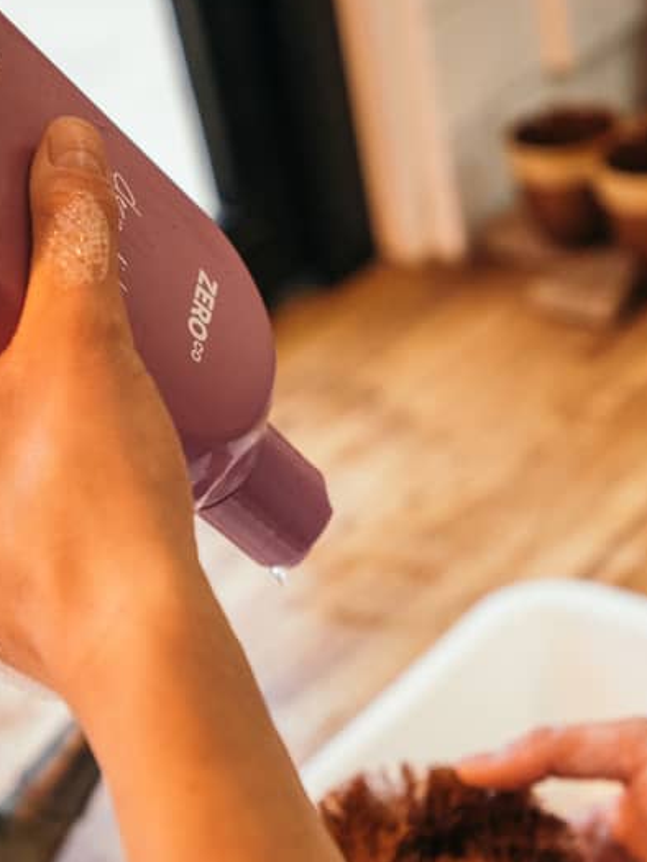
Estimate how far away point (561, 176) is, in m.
1.242
